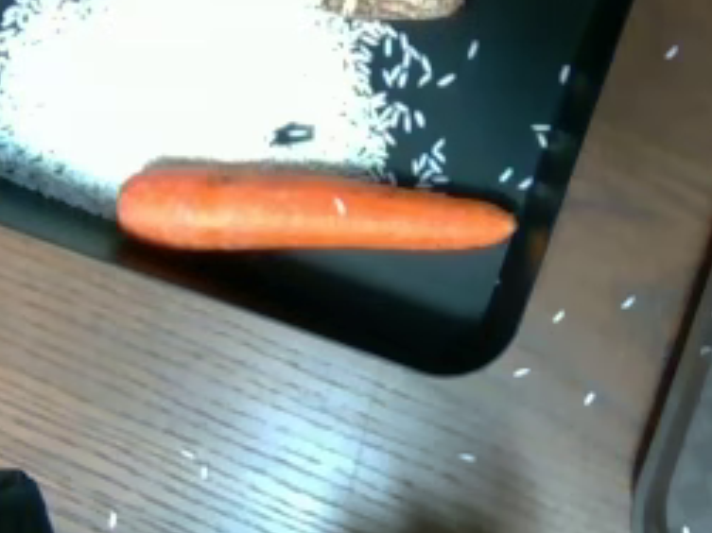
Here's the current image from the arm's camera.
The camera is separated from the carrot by 0.32 m.
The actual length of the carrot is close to 0.14 m.
